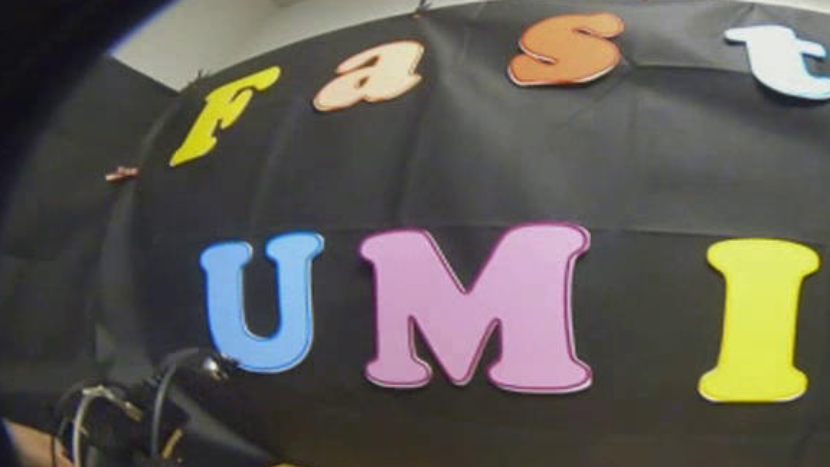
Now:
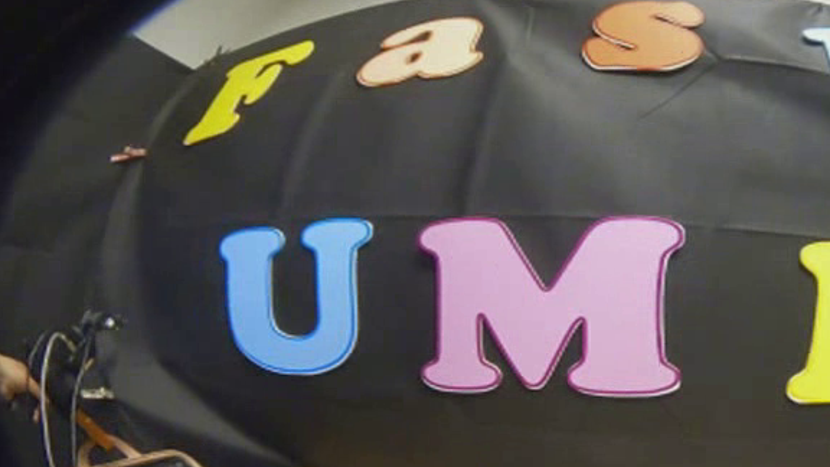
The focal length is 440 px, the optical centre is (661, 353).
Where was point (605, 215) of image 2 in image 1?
[518, 223]
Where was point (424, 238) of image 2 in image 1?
[364, 249]
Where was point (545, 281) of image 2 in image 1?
[464, 285]
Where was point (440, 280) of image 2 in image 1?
[377, 286]
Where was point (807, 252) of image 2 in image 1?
[715, 251]
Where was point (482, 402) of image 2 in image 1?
[417, 397]
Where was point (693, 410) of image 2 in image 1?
[609, 406]
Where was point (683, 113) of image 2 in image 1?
[598, 121]
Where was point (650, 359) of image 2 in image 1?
[562, 357]
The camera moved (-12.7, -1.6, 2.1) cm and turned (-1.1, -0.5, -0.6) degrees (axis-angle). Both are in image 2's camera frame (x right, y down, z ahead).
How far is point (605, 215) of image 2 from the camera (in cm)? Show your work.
Same point in image 1: (518, 223)
Lens distortion: too large to triangulate
Depth ≈ 57.3 cm
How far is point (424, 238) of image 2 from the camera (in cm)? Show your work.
Same point in image 1: (364, 249)
Lens distortion: too large to triangulate
Depth ≈ 55.6 cm
